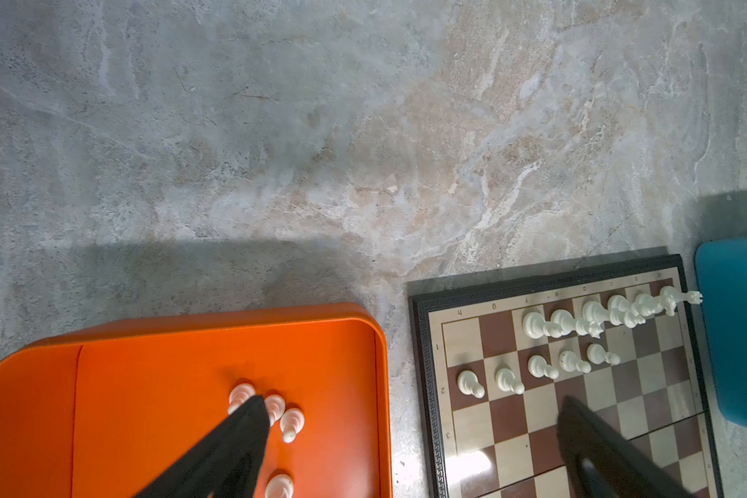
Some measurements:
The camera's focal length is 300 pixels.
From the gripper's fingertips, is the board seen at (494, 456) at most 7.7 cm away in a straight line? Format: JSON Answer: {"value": false}
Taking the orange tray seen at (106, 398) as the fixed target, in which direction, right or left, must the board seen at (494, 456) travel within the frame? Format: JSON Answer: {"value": "left"}
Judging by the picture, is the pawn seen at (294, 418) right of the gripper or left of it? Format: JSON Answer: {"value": "left"}
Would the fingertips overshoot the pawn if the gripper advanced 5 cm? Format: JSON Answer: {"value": false}
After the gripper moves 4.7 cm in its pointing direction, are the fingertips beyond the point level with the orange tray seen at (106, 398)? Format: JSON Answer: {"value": false}
